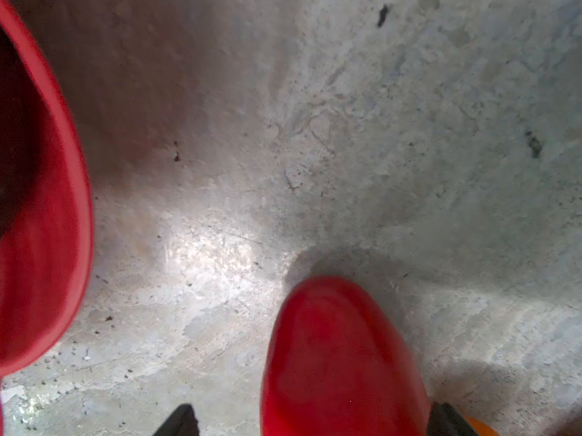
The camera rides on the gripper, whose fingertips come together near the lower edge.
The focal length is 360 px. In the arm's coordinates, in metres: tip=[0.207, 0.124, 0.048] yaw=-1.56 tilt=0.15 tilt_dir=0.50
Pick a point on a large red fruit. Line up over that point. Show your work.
Large red fruit: at (345, 398)
Going straight down, the gripper lands at: (309, 401)
Offset right in the image ~ 0.010 m
Offset up in the image ~ 0.001 m
Image right, in the arm's axes = (cos(yaw), sin(yaw)) = (cos(-1.56), sin(-1.56)) = (0.011, -1.000)
Image up, in the arm's axes = (-sin(yaw), cos(yaw)) = (1.000, 0.011)
Move = offset right * image right + offset up * image up = 0.010 * (0.011, -1.000) + 0.001 * (1.000, 0.011) = (0.001, -0.010) m
New position = tip + move = (0.207, 0.124) + (0.001, -0.010) = (0.208, 0.114) m
Distance to move = sqrt(0.001**2 + (-0.010)**2) = 0.010 m
Lined up before moving (within 0.02 m)? 0.010 < 0.02, so yes
